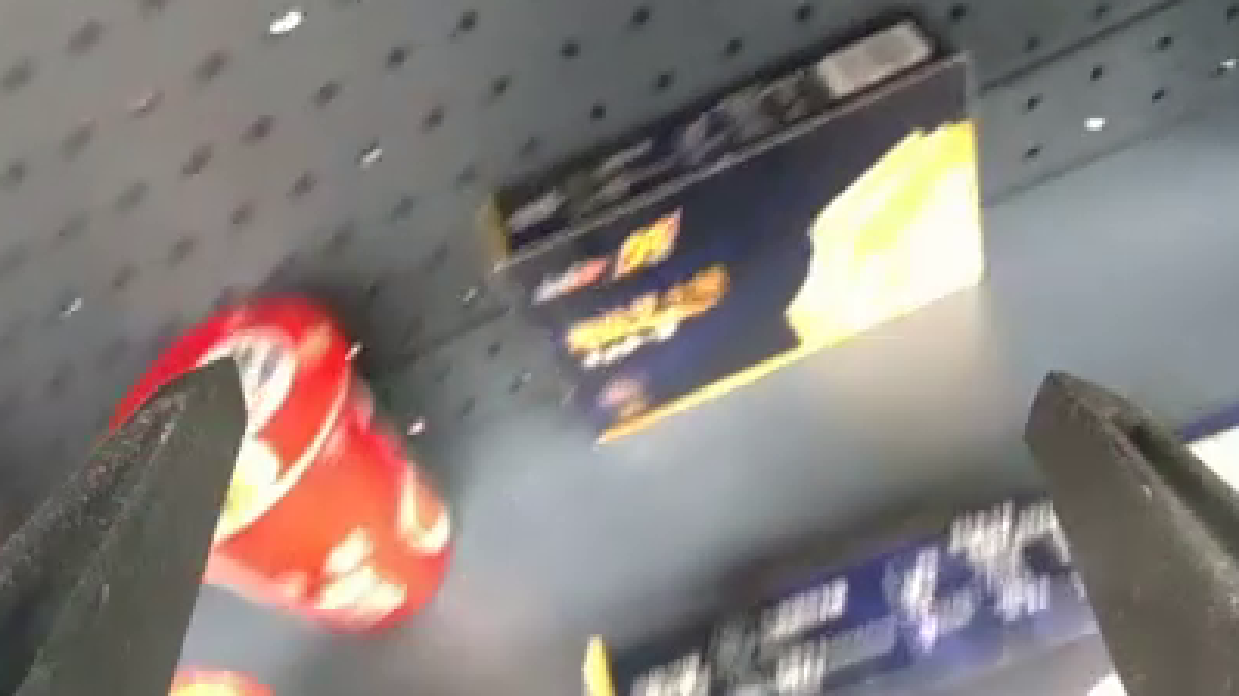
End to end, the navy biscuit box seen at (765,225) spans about 6.3 inches.
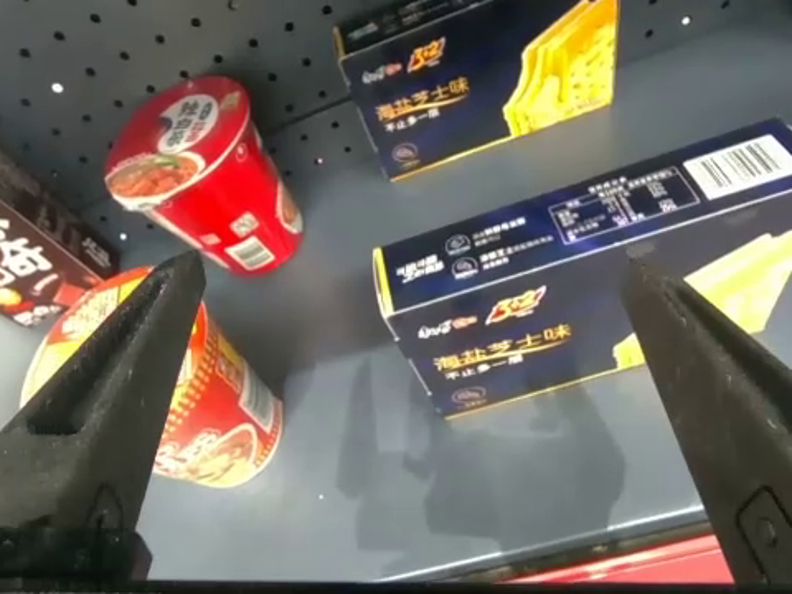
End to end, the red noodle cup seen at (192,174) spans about 4.8 inches.
